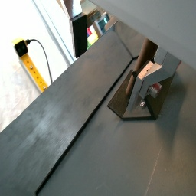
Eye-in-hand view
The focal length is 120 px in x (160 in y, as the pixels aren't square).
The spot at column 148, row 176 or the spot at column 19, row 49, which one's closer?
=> spot at column 148, row 176
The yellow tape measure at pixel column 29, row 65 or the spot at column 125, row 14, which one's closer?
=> spot at column 125, row 14
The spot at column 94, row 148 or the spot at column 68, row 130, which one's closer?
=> spot at column 94, row 148
